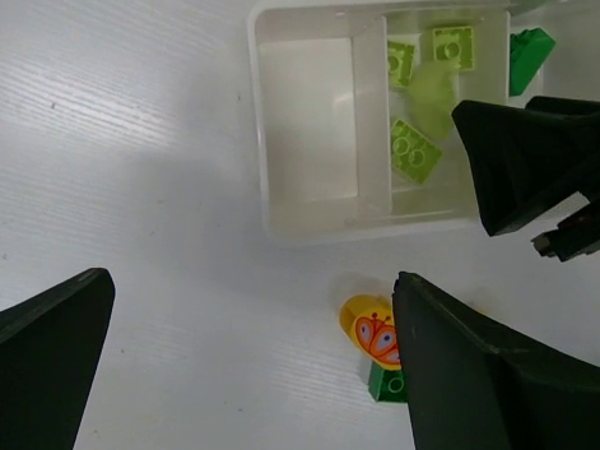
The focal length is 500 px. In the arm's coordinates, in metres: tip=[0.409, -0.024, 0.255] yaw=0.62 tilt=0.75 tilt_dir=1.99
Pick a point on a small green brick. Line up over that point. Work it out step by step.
Small green brick: at (387, 384)
Where the gripper would land: (200, 201)
Offset right in the picture ≈ 0.151 m
Offset up in the picture ≈ -0.153 m
Picture right, in the arm's axes = (cos(yaw), sin(yaw)) = (cos(0.62), sin(0.62)) = (0.814, 0.581)
Picture up, in the arm's axes = (-sin(yaw), cos(yaw)) = (-0.581, 0.814)
Move = offset right * picture right + offset up * picture up = 0.151 * (0.814, 0.581) + (-0.153) * (-0.581, 0.814) = (0.212, -0.037) m
New position = tip + move = (0.409, -0.024) + (0.212, -0.037) = (0.621, -0.061) m
Length of the move = sqrt(0.212^2 + (-0.037)^2) = 0.215 m
Already lined up (within 0.02 m)? 0.215 >= 0.02, so no
